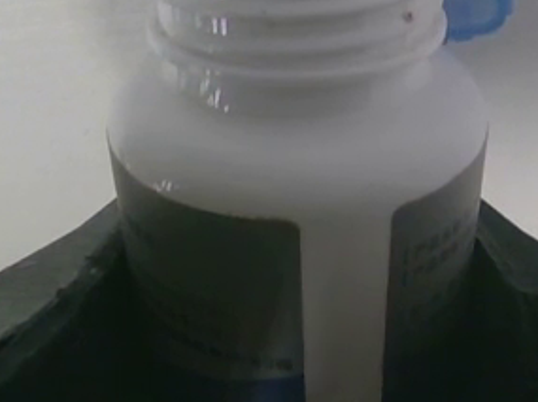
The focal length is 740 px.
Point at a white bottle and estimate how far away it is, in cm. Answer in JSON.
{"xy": [301, 129], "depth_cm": 8.8}
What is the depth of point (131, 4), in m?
0.16
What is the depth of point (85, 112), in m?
0.18
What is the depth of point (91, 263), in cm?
10.2
